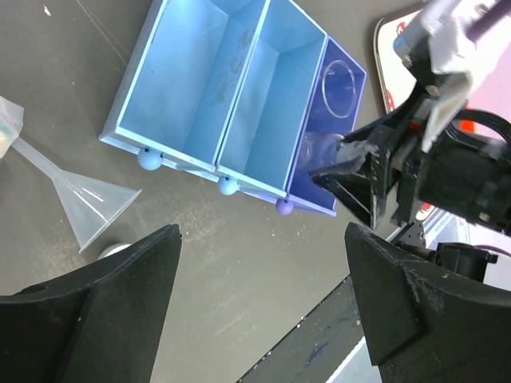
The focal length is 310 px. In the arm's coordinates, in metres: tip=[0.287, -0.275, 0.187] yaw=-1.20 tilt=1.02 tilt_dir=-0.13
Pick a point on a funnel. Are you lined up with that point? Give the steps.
Funnel: pixel (93, 203)
Going straight down, the gripper lands at: (149, 210)
Offset right in the image ≈ -0.049 m
Offset up in the image ≈ 0.009 m
Image right, in the arm's axes = (cos(yaw), sin(yaw)) = (cos(-1.20), sin(-1.20)) = (0.362, -0.932)
Image up, in the arm's axes = (-sin(yaw), cos(yaw)) = (0.932, 0.362)
Move = offset right × image right + offset up × image up = -0.049 × (0.362, -0.932) + 0.009 × (0.932, 0.362) = (-0.009, 0.049) m
New position = tip + move = (0.287, -0.275) + (-0.009, 0.049) = (0.278, -0.226) m
Length of the move = √((-0.009)² + 0.049²) = 0.050 m
Lined up (within 0.02 m)? 0.050 ≥ 0.02, so no
